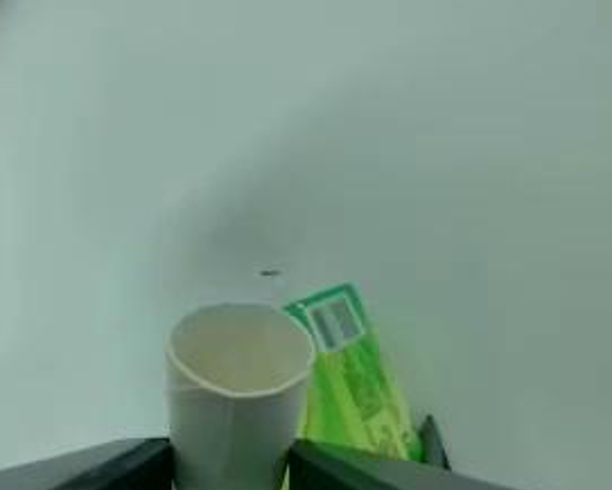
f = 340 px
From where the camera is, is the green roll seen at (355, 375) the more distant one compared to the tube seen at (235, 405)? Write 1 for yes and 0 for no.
1
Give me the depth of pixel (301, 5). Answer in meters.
I'd estimate 0.253 meters.
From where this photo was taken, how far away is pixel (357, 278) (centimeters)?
The depth is 22.6 centimeters.
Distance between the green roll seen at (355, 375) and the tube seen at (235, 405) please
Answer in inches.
Roughly 3.2 inches.
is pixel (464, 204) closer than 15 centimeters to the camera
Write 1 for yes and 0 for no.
0
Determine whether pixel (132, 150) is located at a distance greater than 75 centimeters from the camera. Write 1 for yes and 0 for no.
0
